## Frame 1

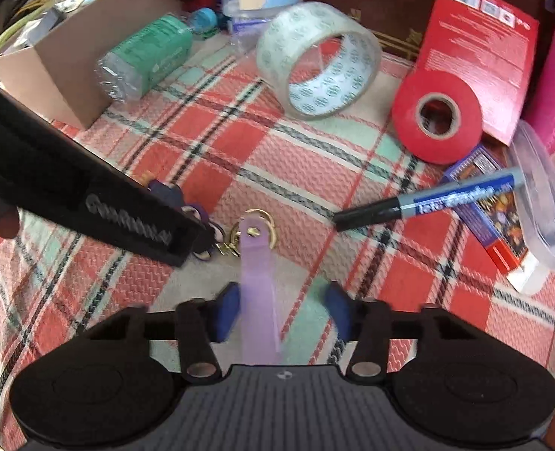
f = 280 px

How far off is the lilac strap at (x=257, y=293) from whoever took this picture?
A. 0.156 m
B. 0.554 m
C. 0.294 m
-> A
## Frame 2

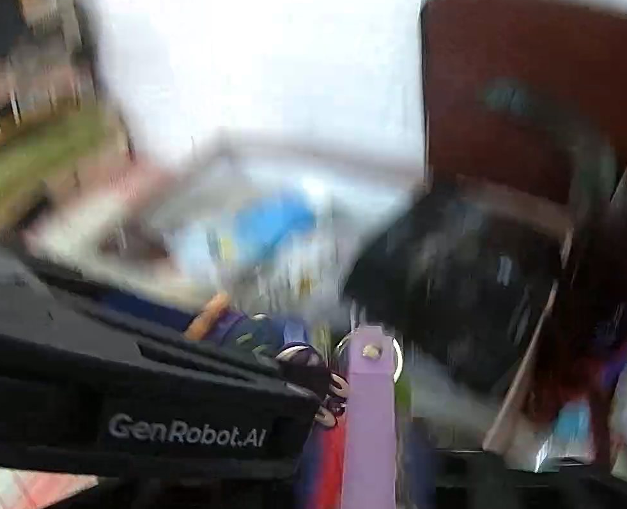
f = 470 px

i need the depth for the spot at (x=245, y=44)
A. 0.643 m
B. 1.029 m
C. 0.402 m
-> C
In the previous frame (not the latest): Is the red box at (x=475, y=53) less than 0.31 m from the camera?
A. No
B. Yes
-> B
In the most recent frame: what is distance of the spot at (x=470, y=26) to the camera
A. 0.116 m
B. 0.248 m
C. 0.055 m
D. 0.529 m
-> B
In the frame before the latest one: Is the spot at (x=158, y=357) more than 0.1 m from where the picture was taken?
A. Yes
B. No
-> A
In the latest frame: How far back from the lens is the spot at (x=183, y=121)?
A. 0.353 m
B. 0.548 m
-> B
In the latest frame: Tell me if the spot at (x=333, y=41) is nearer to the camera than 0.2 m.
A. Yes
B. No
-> B
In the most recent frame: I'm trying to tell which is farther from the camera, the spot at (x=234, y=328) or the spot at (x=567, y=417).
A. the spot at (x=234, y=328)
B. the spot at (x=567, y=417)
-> B
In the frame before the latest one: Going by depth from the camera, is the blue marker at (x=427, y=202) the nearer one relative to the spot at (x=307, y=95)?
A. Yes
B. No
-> A
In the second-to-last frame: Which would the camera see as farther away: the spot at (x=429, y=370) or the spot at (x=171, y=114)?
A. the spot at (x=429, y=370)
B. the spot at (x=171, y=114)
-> B
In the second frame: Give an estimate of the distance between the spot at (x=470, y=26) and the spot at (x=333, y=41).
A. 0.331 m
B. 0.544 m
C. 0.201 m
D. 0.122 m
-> D
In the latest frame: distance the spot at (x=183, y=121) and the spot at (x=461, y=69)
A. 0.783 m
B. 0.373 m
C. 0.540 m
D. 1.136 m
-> B
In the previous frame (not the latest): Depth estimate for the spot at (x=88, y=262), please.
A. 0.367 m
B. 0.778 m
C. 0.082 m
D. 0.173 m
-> D
